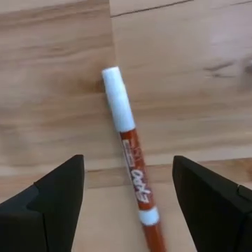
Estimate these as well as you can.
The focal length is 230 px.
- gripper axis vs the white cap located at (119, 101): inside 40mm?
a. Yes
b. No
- a.
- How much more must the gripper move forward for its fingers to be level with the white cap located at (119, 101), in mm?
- 15mm
